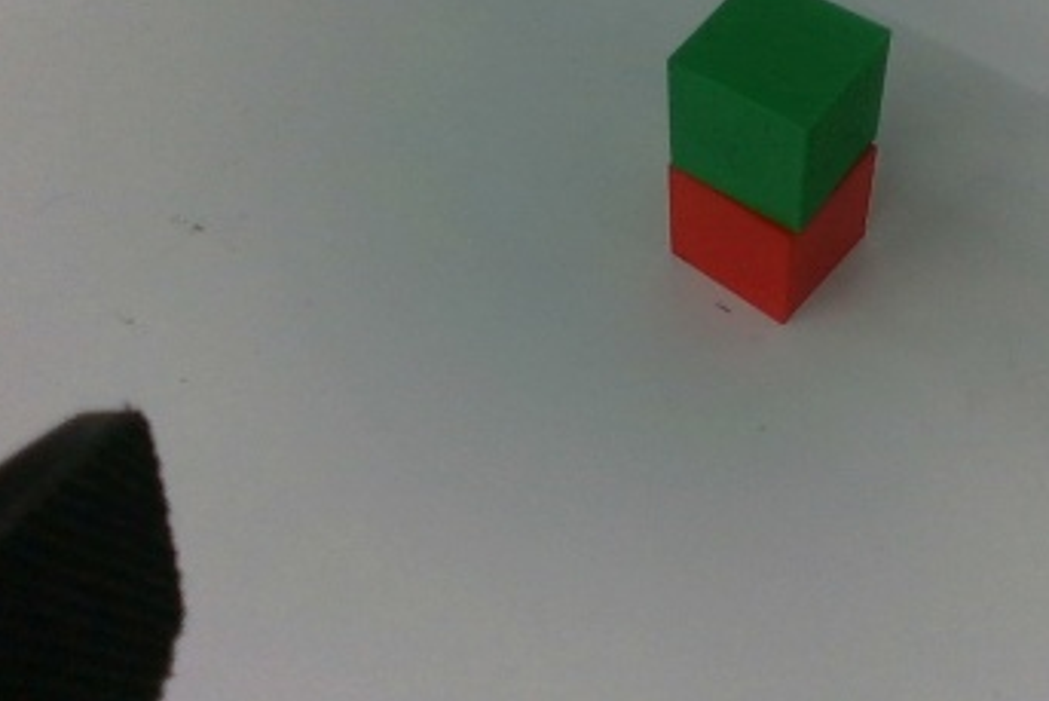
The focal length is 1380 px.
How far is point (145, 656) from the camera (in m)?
0.115
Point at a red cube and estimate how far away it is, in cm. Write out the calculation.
Position in the image: (769, 261)
Edges: (675, 250), (864, 230)
Size in the image = sqrt((864 - 675)**2 + (250 - 230)**2) = 190 px
Real size ~ 6.4 cm
Distance from the camera = focal length * real size / size in the image = 1380 * 6.4 / 190 = 46.5 cm
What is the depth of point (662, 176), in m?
0.505
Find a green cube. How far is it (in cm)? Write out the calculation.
Position in the image: (781, 62)
Edges: (722, 190), (823, 1)
Size in the image = sqrt((823 - 722)**2 + (190 - 1)**2) = 214 px
Real size ~ 6.5 cm
Distance from the camera = focal length * real size / size in the image = 1380 * 6.5 / 214 = 41.9 cm
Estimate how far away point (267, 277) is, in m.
0.476
